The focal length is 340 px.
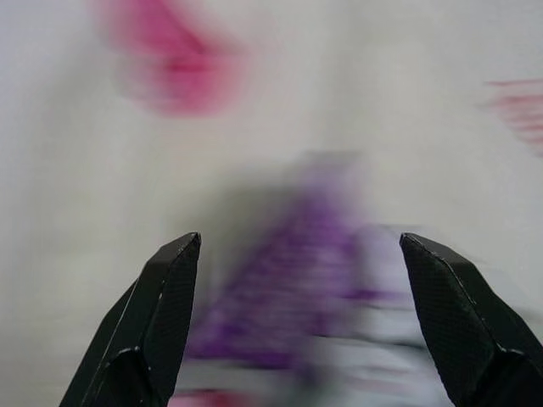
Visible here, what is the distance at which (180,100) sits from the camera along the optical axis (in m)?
0.185

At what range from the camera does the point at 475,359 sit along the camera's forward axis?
71mm

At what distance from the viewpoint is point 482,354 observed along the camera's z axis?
0.226 feet

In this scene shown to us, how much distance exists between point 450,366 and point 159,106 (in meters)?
0.167

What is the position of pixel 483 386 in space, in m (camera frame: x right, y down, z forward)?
(0.044, 0.039, 0.071)

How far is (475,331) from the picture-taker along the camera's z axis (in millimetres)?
71

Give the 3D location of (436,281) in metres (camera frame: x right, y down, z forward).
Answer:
(0.042, 0.021, 0.087)

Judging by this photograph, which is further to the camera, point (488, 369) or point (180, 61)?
point (180, 61)

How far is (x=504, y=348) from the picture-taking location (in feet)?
0.210

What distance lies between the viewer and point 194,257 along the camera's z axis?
107 mm

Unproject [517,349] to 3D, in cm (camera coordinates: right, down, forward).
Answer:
(4.6, 2.8, 6.4)

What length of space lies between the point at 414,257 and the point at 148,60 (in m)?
0.165

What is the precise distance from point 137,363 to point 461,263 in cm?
7.6

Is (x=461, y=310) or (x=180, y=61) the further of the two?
(x=180, y=61)

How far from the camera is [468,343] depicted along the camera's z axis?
0.240 ft

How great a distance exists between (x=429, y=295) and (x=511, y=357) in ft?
0.089

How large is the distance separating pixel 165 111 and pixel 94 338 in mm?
136

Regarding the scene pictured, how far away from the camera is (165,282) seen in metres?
0.079

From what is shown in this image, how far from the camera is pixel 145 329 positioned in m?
0.069
